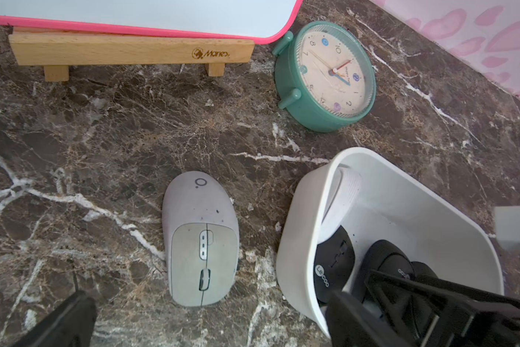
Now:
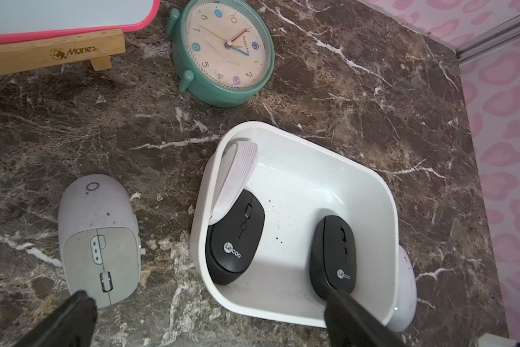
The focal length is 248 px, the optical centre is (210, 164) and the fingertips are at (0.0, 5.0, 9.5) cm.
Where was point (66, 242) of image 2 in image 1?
[175, 230]
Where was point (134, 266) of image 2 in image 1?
[231, 271]
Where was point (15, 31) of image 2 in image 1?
[171, 27]
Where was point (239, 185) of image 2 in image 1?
[345, 211]
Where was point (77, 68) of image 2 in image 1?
[193, 71]
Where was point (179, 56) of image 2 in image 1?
[286, 75]
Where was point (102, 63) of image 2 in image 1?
[217, 70]
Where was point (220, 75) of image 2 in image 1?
[323, 99]
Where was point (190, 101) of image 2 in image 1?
[286, 119]
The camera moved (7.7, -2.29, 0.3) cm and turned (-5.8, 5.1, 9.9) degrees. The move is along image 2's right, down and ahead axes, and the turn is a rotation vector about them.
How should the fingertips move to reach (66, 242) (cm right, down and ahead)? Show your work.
Match in image 1: (175, 230)
Lens distortion: small
With the camera's turn undone = (175, 230) rotated by (5.8, -5.1, -9.9) degrees = (163, 211)
Disparity in x = 163 − 66 = 97 px
Pixels from centre = 163 − 210 = -47 px
Depth = (focal length × move right − pixels from centre × move ahead) / disparity = (248 × 7.7 − (-47) × 0.3) / 97 = (1909.6 − (-14.1)) / 97 = 1923.7 / 97 = 19.8 cm
Right of the camera ≈ -11.5 cm
Down from the camera ≈ 5.9 cm
From the fingertips = (right, down, depth) − fingertips = (-11.5, 5.9, 19.8) − (0.0, 5.0, 9.5) = (-11.5, 0.9, 10.3) cm
Between the fingers? no
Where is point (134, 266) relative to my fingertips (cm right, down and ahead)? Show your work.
Match in image 1: (231, 271)
Lens distortion: small
With the camera's turn undone = (231, 271) rotated by (5.8, -5.1, -9.9) degrees = (224, 239)
Disparity in x = 224 − 134 = 90 px
Pixels from centre = 224 − 210 = 14 px
Depth = (focal length × move right − pixels from centre × move ahead) / disparity = (248 × 7.7 − 14 × 0.3) / 90 = (1909.6 − 4.2) / 90 = 1905.4 / 90 = 21.2 cm
Right of the camera ≈ -6.5 cm
Down from the camera ≈ 8.2 cm
From the fingertips = (right, down, depth) − fingertips = (-6.5, 8.2, 21.2) − (0.0, 5.0, 9.5) = (-6.5, 3.2, 11.7) cm
Between the fingers? no
